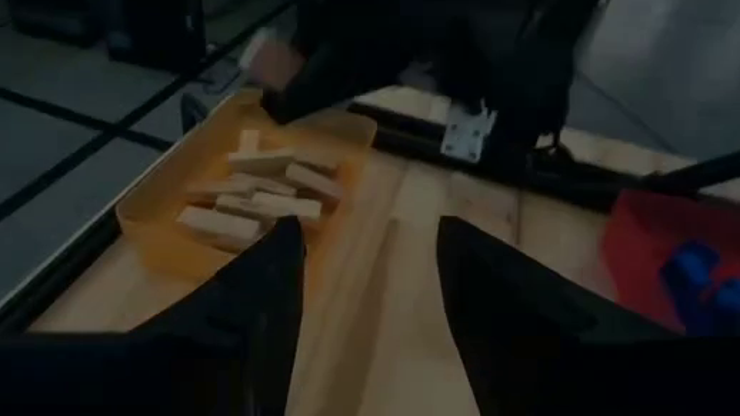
Am I, at my fingertips, closer than 600 mm to the orange tray at (177, 252)? Return a boolean.
Answer: true
What's the distance between the gripper's fingertips and the tan wooden block at (300, 175)?
Answer: ~405 mm
